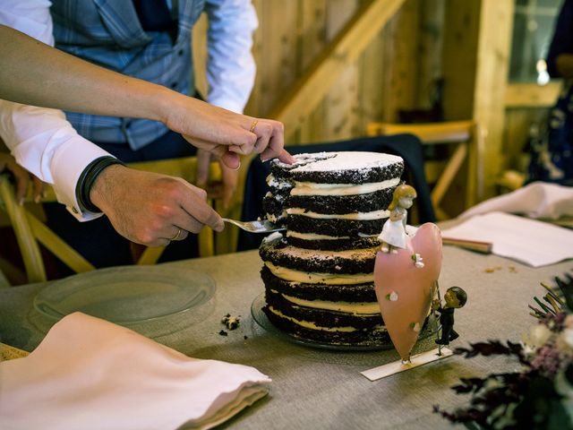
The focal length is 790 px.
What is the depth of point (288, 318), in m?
0.764
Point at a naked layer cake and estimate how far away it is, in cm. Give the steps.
Position in the image: (328, 245)
Edges: (319, 340), (337, 152)
Size in the image = sqrt((337 - 319)^2 + (340 - 152)^2) = 189 px
True size ≈ 17.7 cm
Depth = focal length * true size / size in the image = 790 * 17.7 / 189 = 74.0 cm
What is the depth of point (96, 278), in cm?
92.1
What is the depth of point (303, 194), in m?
0.746
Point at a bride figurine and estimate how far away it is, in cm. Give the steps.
Position in the image: (397, 219)
Edges: (389, 252), (406, 184)
Size in the image = sqrt((406 - 389)^2 + (252 - 184)^2) = 70 px
True size ≈ 5.8 cm
Depth = focal length * true size / size in the image = 790 * 5.8 / 70 = 65.5 cm
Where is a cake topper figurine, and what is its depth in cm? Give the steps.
Position in the image: (406, 274)
Edges: (403, 362), (410, 186)
Size in the image = sqrt((410 - 403)^2 + (362 - 186)^2) = 176 px
True size ≈ 15.3 cm
Depth = focal length * true size / size in the image = 790 * 15.3 / 176 = 68.7 cm
